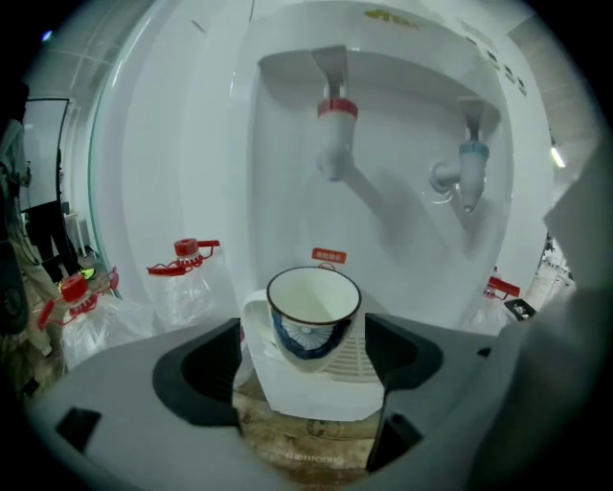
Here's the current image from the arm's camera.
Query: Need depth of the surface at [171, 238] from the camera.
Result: 15.2 inches
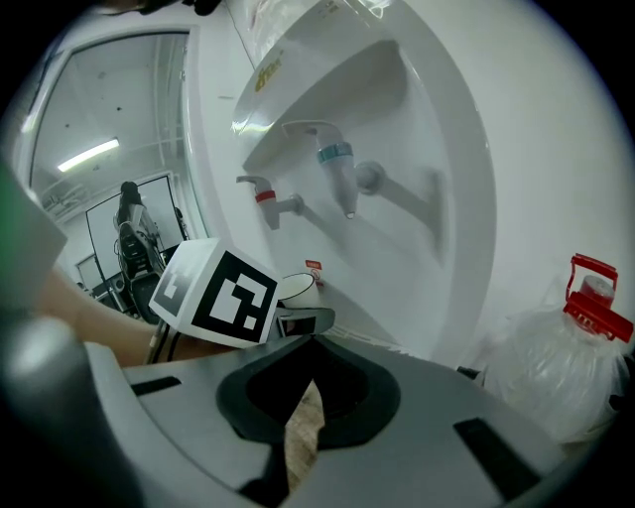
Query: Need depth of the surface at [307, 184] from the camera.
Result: 6.4 inches
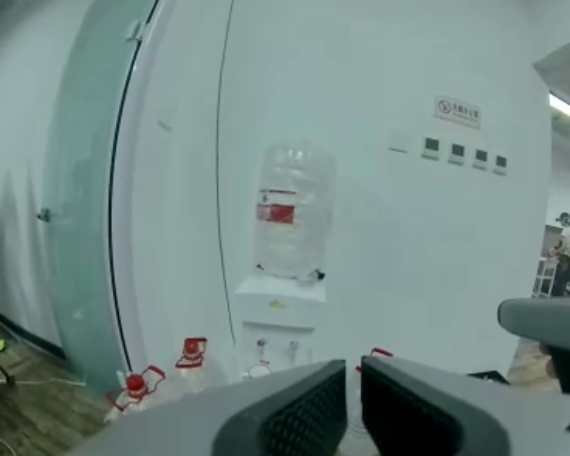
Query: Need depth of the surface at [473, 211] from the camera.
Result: 34.4 inches
